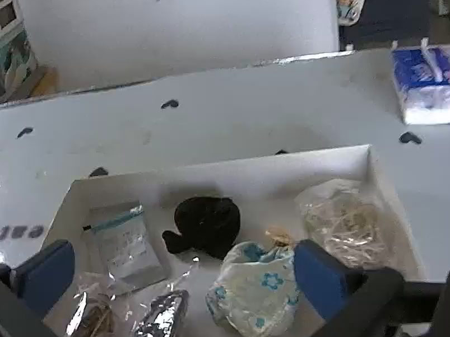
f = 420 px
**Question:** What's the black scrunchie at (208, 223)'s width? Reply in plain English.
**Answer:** 6.1 cm

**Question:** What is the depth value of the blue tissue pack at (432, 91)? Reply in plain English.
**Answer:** I'd say 43.8 cm.

